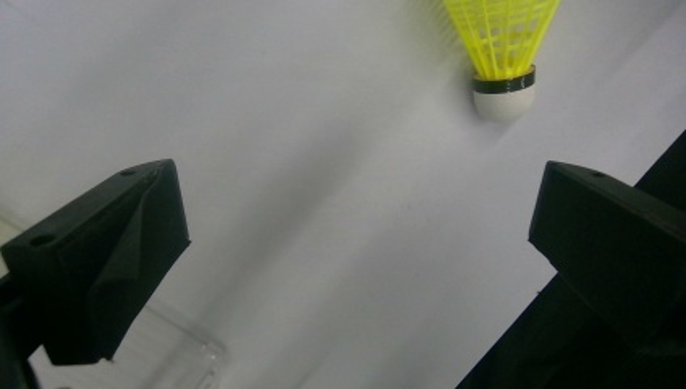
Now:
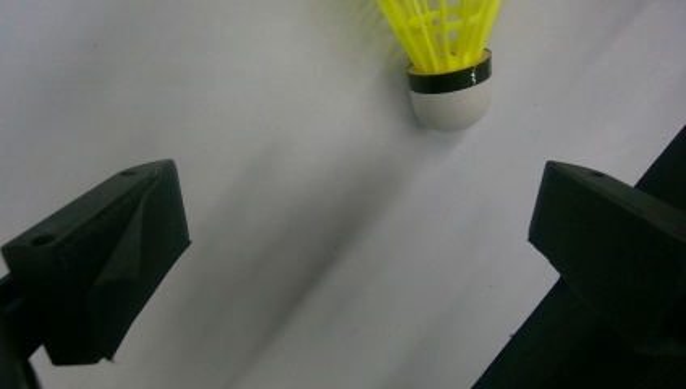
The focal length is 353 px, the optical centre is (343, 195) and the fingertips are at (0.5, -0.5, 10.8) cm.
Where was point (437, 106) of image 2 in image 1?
[493, 103]
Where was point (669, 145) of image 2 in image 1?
[668, 148]
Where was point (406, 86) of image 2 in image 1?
[471, 88]
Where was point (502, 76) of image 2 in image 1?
[542, 84]
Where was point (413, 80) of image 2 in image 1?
[477, 83]
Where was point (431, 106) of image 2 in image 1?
[488, 103]
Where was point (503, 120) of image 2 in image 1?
[539, 119]
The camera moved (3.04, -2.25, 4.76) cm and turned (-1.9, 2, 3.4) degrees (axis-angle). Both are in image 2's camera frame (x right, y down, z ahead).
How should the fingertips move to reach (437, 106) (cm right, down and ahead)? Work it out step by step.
Same point in image 1: (493, 103)
Lens distortion: small
Corrected for the turn = (493, 103) rotated by (1.9, -2, -3.4) degrees = (474, 83)
Shift in x = 474 - 437 = 37 px
Pixels from centre = 474 - 343 = 131 px
Depth = (focal length * move right - pixels from centre * move ahead) / shift = (353 * 3.04 - 131 * 4.76) / 37 = (1073.12 - 623.56) / 37 = 449.56 / 37 = 12.2 cm
Right of the camera = (x - centre x) * depth / focal length = (437 - 343) * 12.2 / 353 = 3.2 cm
Down from the camera = (y - centre y) * depth / focal length = (106 - 195) * 12.2 / 353 = -3.1 cm
Offset = (right, down, depth) - fingertips = (3.2, -3.1, 12.2) - (0.5, -0.5, 10.8) = (2.7, -2.6, 1.4) cm
Between the fingers? no
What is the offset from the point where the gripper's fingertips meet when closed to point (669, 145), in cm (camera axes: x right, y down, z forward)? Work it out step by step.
Same point in image 1: (668, 148)
Lens distortion: small
Corrected for the turn = (668, 148) rotated by (1.9, -2, -3.4) degrees = (644, 119)
Shift in y = 119 - 145 = -26 px
Pixels from centre = 119 - 195 = -76 px
Depth = (focal length * move down - pixels from centre * move ahead) / shift = (353 * (-2.25) - (-76) * 4.76) / (-26) = (-794.25 - (-361.76)) / (-26) = -432.49 / (-26) = 16.6 cm
Right of the camera ≈ 15.5 cm
Down from the camera ≈ -2.4 cm
Offset = (right, down, depth) - fingertips = (15.5, -2.4, 16.6) - (0.5, -0.5, 10.8) = (15.0, -1.9, 5.8) cm
Between the fingers? no
